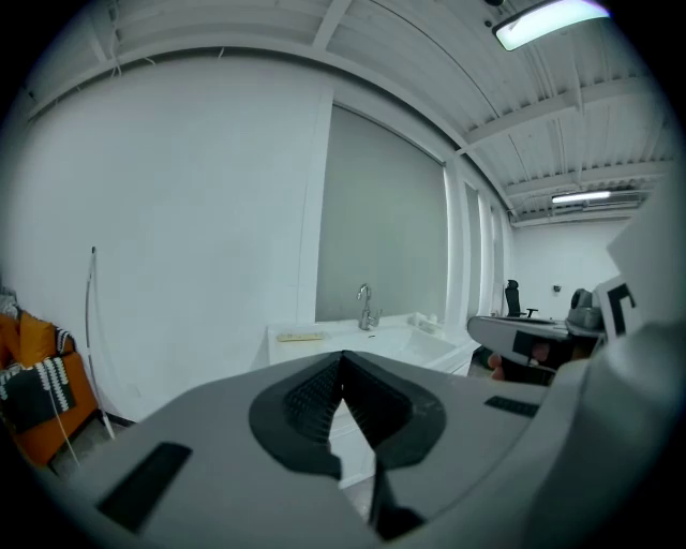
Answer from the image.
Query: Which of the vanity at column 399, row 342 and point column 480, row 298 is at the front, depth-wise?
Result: It looks like the vanity at column 399, row 342 is nearer.
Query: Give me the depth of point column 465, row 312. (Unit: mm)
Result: Around 1532 millimeters.
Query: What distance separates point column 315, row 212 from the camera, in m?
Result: Approximately 0.780 meters.
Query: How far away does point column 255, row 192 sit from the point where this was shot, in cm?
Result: The depth is 65.5 centimeters.
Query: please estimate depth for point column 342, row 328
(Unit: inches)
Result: I'd say 32.0 inches.
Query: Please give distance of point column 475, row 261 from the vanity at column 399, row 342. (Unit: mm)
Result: About 1922 millimeters, straight-line.
